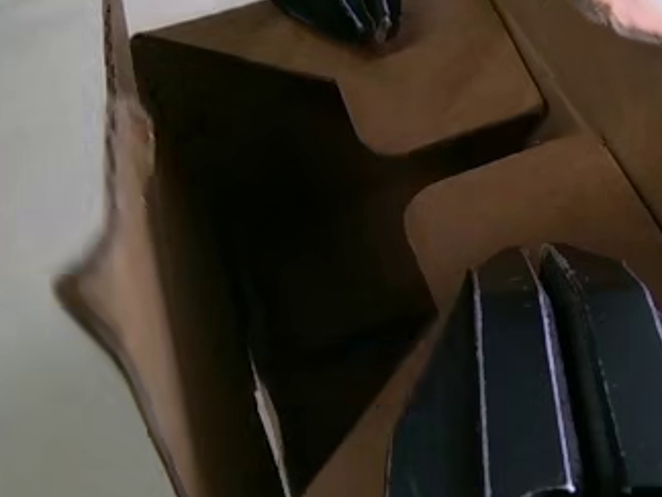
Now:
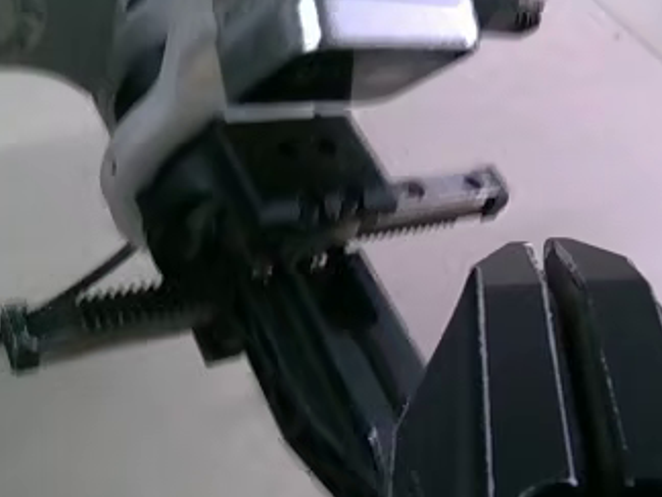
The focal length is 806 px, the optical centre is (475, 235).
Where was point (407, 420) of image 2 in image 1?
on the gripper
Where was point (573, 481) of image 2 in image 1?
on the gripper
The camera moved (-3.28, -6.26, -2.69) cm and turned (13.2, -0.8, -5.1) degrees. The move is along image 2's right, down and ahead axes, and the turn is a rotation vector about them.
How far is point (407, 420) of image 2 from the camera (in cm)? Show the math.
Same point in image 1: it moves with the camera, so can't triangulate
Estimated depth ≈ 6.8 cm
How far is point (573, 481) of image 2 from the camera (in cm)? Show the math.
Same point in image 1: it moves with the camera, so can't triangulate
Estimated depth ≈ 6.1 cm
